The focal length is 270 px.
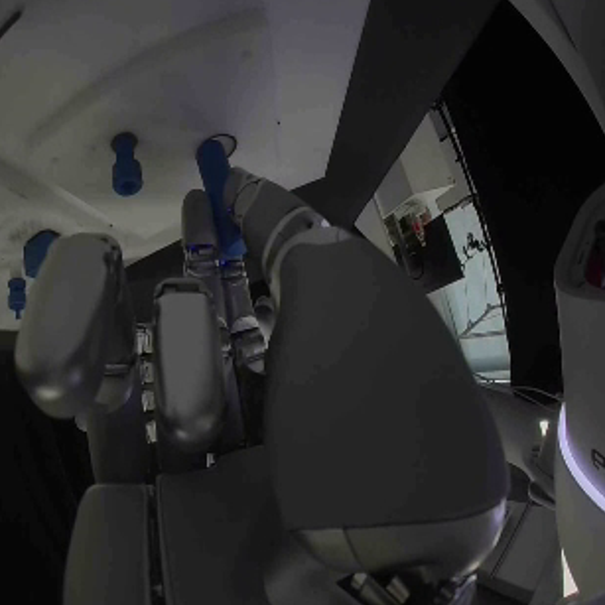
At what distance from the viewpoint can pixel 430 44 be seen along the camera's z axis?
12.0 centimetres

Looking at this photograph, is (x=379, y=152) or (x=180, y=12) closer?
(x=180, y=12)

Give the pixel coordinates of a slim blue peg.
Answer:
[217, 190]

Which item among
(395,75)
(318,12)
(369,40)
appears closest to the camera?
(318,12)

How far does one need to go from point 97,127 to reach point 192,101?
0.042 m

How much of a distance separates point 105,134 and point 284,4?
85 millimetres

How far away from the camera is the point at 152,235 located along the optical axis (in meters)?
0.192

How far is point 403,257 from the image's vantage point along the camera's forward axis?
1.613m

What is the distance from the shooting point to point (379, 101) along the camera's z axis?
162mm

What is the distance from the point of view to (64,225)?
0.117m

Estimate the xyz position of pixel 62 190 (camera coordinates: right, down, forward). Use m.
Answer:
(-0.122, -0.044, 0.096)

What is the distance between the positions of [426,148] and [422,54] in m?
1.748

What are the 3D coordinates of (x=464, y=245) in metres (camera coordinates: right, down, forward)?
(2.119, -0.575, 3.088)

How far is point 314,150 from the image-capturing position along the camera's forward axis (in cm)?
19.2

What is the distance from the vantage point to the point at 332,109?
0.496 ft

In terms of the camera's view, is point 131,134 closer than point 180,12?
No

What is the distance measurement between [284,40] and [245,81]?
23 mm

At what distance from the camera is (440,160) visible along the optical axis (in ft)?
5.237
